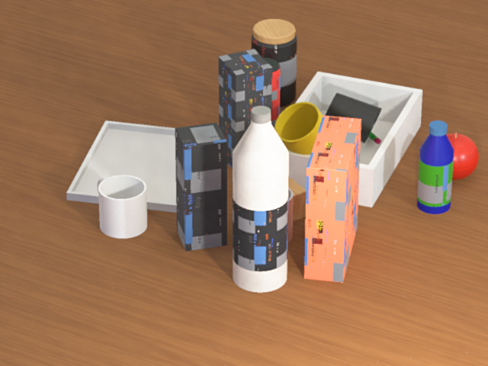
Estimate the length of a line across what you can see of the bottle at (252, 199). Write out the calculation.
Real span ≈ 8.7 cm
Opposite edges: (232, 199), (287, 199)
Apparent span = 287 − 232 = 55 px
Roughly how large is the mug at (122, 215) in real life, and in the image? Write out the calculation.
Real span ≈ 11.0 cm
Opposite edges: (121, 175), (124, 238)
Apparent span = √((124 − 121)² + (238 − 175)²) = 63 px
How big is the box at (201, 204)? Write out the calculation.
Real span ≈ 21.1 cm
Opposite edges: (201, 124), (201, 248)
Apparent span = 248 − 124 = 124 px
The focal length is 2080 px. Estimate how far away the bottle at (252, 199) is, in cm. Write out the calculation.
Depth = focal length × real span / apparent span = 2080 × 8.7 / 55 = 329.0 cm
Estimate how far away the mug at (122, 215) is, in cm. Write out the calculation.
Depth = focal length × real span / apparent span = 2080 × 11.0 / 63 = 363.2 cm
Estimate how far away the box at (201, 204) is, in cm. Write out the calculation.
Depth = focal length × real span / apparent span = 2080 × 21.1 / 124 = 353.9 cm
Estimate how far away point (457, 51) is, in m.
4.050
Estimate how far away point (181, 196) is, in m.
3.420
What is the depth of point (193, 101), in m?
3.877
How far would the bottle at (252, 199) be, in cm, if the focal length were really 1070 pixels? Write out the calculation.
Depth = focal length × real span / apparent span = 1070 × 8.7 / 55 = 169.3 cm
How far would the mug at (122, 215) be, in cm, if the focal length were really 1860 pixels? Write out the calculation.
Depth = focal length × real span / apparent span = 1860 × 11.0 / 63 = 324.8 cm
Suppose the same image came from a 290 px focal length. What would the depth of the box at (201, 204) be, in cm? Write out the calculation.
Depth = focal length × real span / apparent span = 290 × 21.1 / 124 = 49.3 cm
